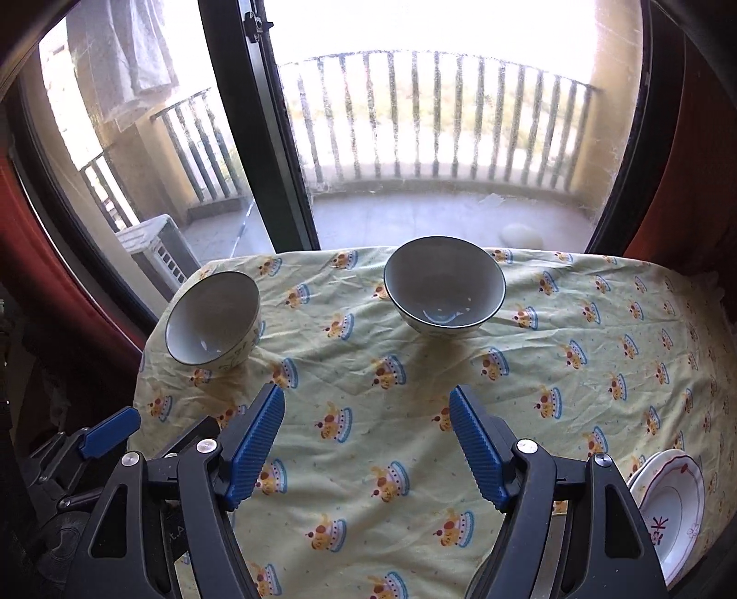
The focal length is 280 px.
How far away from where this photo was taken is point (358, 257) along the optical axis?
1.330 feet

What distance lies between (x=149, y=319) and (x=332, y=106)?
1.094 m

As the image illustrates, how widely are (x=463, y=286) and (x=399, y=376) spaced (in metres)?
0.123

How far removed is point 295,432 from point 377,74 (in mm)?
541

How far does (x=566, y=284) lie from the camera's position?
0.343 meters

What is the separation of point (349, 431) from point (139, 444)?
0.278 meters

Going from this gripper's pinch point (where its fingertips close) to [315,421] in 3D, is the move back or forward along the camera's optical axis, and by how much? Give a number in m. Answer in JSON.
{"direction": "forward", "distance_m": 0.144}

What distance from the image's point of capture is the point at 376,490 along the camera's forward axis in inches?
8.73

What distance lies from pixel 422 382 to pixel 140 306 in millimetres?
1160

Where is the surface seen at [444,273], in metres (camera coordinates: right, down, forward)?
(0.090, -0.049, 0.317)

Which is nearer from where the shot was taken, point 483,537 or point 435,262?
point 483,537

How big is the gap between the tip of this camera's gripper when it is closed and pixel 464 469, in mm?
174

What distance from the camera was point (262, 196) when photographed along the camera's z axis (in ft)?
1.572

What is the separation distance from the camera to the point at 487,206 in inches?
21.55

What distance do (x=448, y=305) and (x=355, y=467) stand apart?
0.644 ft

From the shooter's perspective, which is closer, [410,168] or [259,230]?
[410,168]

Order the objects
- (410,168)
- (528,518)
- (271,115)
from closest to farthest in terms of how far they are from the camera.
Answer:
(528,518) → (271,115) → (410,168)

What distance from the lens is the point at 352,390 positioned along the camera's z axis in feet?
0.952

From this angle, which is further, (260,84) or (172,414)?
(260,84)

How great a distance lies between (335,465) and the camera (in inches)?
9.62

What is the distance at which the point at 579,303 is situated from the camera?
1.053 ft

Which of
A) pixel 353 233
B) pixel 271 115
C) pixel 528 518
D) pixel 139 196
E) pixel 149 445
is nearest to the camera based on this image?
pixel 528 518

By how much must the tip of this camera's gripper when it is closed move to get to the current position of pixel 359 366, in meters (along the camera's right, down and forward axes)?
(-0.008, 0.018, 0.176)

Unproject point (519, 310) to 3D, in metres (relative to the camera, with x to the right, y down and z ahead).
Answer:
(0.197, -0.007, 0.328)

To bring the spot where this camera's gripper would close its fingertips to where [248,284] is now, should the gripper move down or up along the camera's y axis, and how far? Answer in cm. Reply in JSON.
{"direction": "up", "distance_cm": 7.4}

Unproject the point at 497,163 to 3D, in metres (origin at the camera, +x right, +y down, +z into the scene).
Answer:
(0.264, -0.306, 0.466)

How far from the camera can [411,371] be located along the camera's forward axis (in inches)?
11.63
